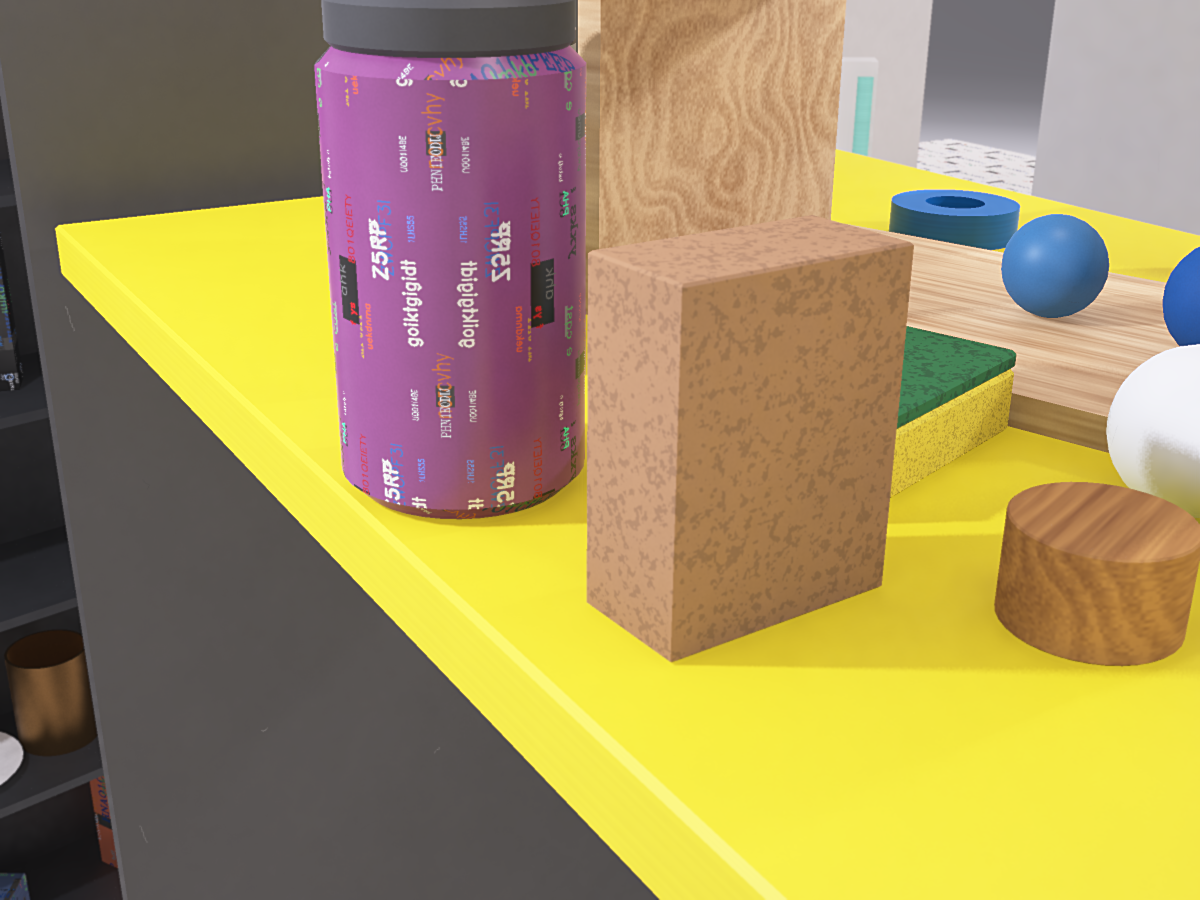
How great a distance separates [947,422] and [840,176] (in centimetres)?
50.4

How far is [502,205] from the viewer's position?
1.267 ft

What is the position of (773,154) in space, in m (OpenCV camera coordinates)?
(0.086, -0.147, 0.692)

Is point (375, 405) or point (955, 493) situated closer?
point (375, 405)

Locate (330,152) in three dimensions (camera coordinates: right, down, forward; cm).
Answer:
(-7.7, -8.5, 39.5)

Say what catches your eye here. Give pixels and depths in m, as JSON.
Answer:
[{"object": "jar", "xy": [456, 249], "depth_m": 0.387}, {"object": "box", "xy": [741, 425], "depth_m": 0.335}]

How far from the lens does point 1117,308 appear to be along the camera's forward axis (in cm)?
59.7

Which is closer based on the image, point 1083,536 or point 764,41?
point 1083,536

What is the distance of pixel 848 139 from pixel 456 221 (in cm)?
215.8

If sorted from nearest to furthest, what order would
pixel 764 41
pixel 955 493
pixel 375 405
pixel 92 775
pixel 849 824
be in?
1. pixel 849 824
2. pixel 375 405
3. pixel 955 493
4. pixel 764 41
5. pixel 92 775

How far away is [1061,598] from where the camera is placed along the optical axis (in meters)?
0.35

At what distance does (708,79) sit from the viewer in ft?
2.09

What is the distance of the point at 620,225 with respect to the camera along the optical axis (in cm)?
61.8

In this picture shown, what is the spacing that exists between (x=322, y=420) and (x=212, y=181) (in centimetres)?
40.9

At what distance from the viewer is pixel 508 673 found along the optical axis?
1.170ft

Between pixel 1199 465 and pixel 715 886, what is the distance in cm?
20.4

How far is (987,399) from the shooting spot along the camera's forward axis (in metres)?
0.47

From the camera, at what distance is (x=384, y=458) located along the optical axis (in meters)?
0.42
